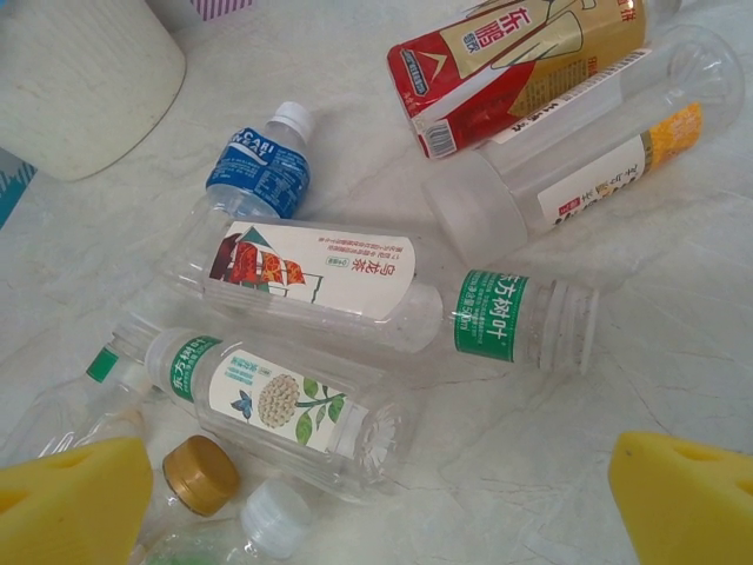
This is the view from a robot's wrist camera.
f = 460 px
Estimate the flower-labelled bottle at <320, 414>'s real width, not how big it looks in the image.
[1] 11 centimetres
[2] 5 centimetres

[2] 5 centimetres

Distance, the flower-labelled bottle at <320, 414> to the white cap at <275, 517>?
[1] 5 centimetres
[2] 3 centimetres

[1] 5 centimetres

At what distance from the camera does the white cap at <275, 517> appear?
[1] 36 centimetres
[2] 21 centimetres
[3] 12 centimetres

[2] 21 centimetres

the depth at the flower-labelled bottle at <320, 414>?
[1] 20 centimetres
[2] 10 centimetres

[1] 20 centimetres

